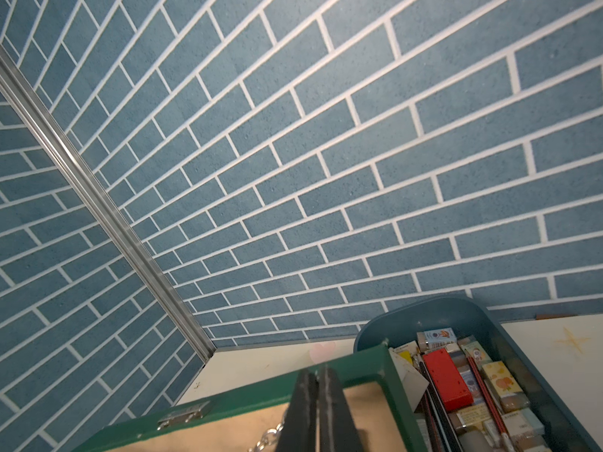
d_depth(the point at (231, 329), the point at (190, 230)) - 3.8 inches.
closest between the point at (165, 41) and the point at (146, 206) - The point at (165, 41).
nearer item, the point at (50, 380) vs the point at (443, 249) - The point at (443, 249).
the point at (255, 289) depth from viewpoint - 20.8 inches.
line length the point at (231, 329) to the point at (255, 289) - 6.7 inches.
